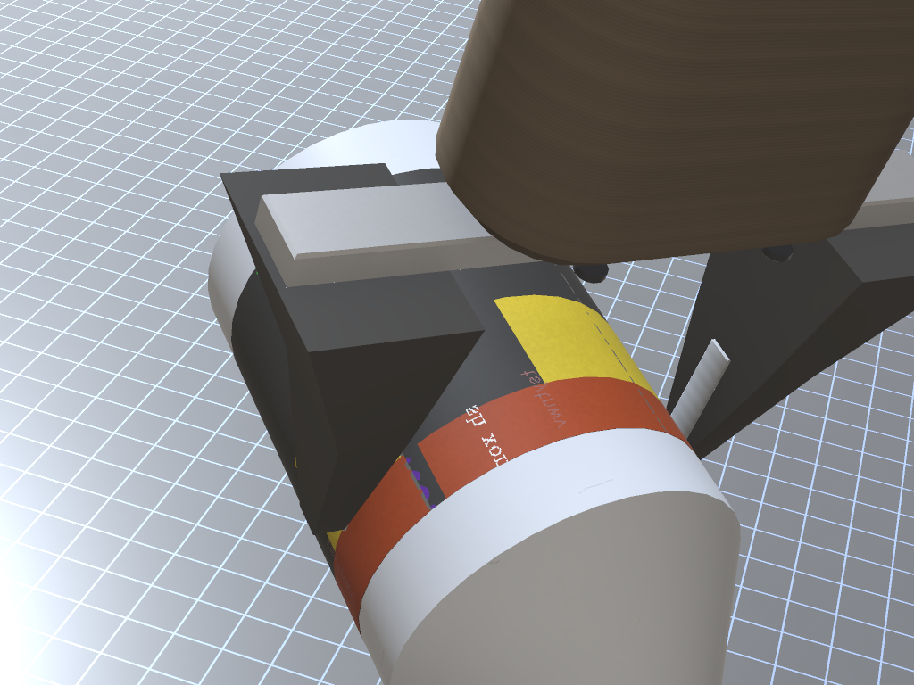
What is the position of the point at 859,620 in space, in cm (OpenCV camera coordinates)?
(17.0, 11.7, 63.8)

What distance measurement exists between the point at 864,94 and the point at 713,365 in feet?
0.262

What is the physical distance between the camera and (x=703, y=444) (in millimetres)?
282

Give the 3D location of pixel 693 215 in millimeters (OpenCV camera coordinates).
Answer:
(32, -17, 206)

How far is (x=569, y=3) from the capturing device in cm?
18.2

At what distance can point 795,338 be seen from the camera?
25.4 centimetres

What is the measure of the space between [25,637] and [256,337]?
1.119ft

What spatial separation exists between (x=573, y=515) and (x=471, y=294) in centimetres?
4.8

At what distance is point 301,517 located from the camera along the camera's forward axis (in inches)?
25.74

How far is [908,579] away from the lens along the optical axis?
0.663m

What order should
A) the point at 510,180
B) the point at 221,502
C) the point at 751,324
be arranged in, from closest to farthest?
1. the point at 510,180
2. the point at 751,324
3. the point at 221,502

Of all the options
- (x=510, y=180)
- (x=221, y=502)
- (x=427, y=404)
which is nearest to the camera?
(x=510, y=180)

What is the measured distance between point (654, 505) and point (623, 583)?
1.4cm

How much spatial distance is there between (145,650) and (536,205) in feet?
1.394

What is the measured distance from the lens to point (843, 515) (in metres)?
0.696

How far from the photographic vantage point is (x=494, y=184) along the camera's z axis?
201 mm

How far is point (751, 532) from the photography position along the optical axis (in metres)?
0.679

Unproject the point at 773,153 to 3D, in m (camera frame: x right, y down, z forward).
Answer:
(0.043, -0.025, 0.204)

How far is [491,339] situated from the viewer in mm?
257

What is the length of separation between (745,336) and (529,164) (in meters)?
0.084

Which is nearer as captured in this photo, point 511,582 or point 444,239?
point 444,239

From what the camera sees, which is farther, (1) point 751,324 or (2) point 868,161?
(1) point 751,324

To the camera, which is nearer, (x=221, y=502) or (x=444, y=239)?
(x=444, y=239)
